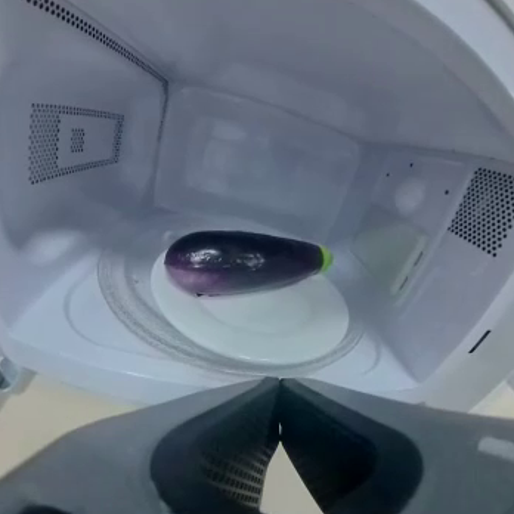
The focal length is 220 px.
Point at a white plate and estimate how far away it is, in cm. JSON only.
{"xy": [262, 325], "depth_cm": 15.6}
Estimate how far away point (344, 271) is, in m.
0.263
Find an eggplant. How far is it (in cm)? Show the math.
Location: (244, 262)
Edges: (247, 232), (247, 293)
Span in pixels = 293 − 232 = 61 px
Real span ≈ 4.4 cm
Distance = focal length × real span / span in pixels = 220 × 4.4 / 61 = 15.9 cm
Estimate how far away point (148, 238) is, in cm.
21.3
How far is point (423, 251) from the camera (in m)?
0.174
